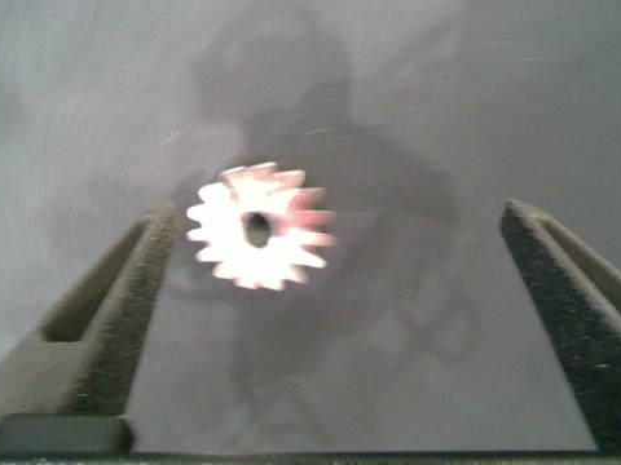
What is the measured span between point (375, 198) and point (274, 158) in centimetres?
4.6

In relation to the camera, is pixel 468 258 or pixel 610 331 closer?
pixel 610 331

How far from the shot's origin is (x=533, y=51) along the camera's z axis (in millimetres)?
160

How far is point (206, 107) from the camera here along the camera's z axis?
0.536ft

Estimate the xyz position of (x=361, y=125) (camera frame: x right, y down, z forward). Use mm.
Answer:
(20, -42, 168)

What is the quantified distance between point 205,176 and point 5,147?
0.081 m

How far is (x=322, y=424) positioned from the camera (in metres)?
0.224

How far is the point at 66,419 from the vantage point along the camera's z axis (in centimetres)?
6.2

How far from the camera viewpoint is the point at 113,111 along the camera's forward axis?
0.163 metres

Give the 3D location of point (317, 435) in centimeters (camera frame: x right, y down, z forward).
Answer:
(0.4, 11.1, 22.7)

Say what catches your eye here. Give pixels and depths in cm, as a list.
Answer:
- larger gear (256,226): 15.4 cm

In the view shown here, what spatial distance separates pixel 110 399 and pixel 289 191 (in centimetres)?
8.6

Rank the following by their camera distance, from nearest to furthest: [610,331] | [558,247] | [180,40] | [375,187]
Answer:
[610,331], [558,247], [180,40], [375,187]

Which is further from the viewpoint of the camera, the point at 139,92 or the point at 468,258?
the point at 468,258

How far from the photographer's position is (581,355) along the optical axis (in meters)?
0.088

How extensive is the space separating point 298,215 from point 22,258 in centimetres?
13.0

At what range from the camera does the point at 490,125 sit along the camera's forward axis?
0.555ft

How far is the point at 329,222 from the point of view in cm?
18.2
